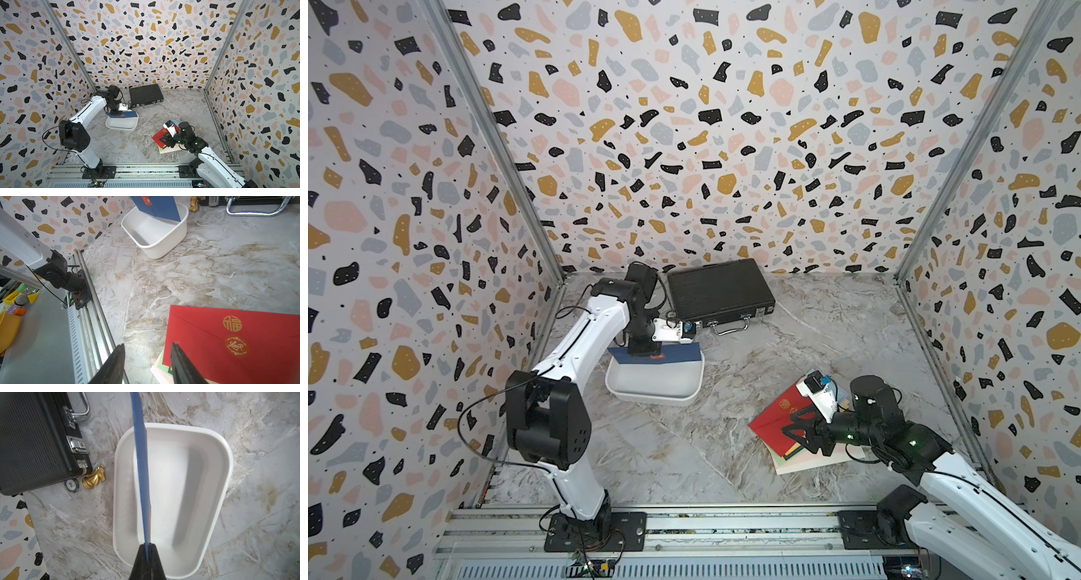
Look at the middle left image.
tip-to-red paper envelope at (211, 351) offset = 11 centimeters to the right; 8 centimeters down; 5 centimeters forward
